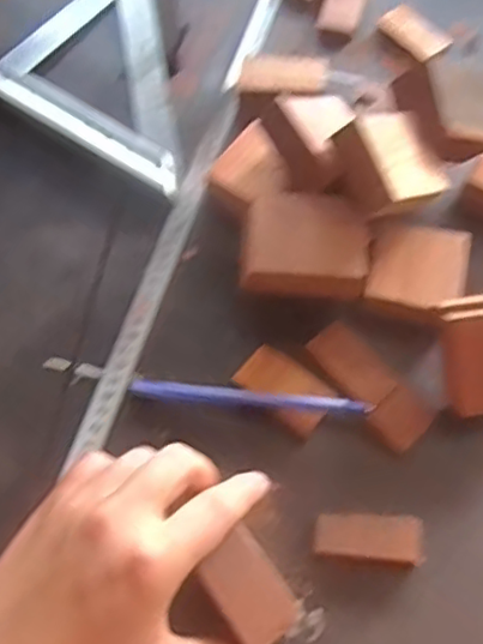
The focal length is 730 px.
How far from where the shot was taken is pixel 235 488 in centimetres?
35.6

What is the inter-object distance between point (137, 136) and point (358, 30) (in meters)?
0.201

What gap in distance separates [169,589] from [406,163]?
0.263 m

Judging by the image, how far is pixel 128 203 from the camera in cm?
48.5

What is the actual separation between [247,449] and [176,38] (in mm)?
330

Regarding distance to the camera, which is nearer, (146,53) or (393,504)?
(393,504)

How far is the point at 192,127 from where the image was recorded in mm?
513

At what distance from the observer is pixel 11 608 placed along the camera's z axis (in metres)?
0.303

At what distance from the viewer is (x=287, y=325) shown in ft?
1.461

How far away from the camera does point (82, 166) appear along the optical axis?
49.6cm

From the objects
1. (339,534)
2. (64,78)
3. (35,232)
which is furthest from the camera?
(64,78)

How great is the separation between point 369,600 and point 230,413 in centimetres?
12.3

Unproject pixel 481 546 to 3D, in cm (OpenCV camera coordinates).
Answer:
(13.0, 12.1, 40.7)

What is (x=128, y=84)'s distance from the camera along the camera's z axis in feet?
1.752

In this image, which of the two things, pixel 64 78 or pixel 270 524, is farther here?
pixel 64 78

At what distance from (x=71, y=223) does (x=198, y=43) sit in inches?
7.12

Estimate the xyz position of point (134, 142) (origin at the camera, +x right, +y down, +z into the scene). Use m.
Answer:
(-0.075, -0.127, 0.503)

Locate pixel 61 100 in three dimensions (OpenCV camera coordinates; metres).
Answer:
(-0.131, -0.162, 0.518)

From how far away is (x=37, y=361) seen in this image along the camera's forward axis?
1.479 feet

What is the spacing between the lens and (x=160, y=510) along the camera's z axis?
0.327m

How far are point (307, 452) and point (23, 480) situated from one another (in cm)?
16.3

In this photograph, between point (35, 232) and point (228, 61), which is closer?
point (35, 232)

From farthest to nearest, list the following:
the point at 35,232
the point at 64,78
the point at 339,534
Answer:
the point at 64,78 → the point at 35,232 → the point at 339,534
